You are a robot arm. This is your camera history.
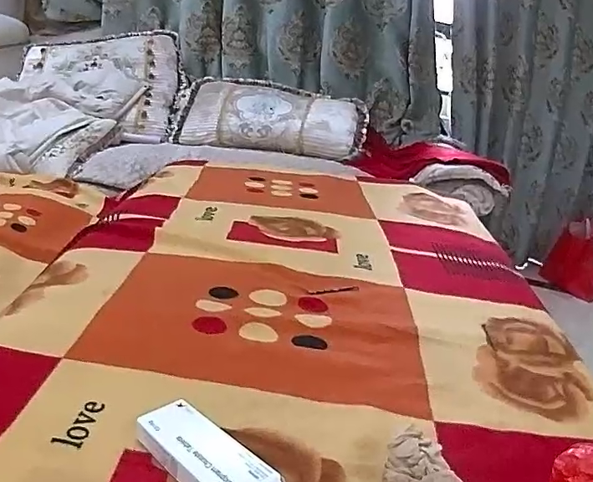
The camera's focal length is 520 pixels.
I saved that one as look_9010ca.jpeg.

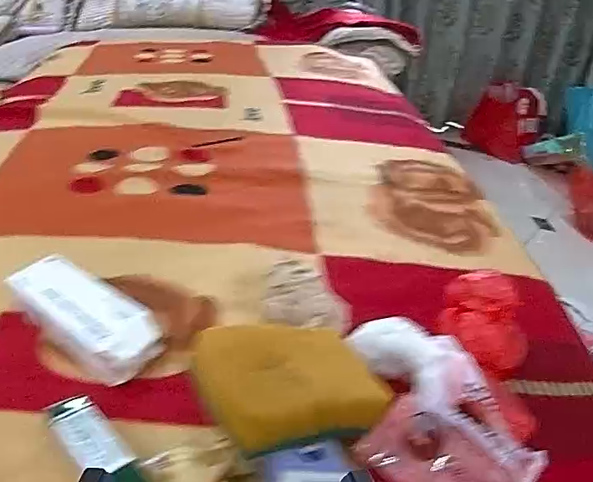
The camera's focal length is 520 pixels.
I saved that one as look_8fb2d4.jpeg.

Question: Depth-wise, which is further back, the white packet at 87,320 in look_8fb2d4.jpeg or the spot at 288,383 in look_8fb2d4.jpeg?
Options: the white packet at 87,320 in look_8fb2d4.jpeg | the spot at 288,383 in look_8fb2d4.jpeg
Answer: the white packet at 87,320 in look_8fb2d4.jpeg

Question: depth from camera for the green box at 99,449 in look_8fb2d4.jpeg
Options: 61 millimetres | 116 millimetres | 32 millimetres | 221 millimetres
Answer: 221 millimetres

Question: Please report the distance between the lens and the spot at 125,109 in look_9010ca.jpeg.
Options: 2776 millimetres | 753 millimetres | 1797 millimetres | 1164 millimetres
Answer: 1797 millimetres

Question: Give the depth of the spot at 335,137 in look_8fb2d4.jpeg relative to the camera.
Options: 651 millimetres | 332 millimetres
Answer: 651 millimetres

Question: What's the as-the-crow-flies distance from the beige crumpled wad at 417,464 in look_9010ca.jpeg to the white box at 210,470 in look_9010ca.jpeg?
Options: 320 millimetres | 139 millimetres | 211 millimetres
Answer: 139 millimetres

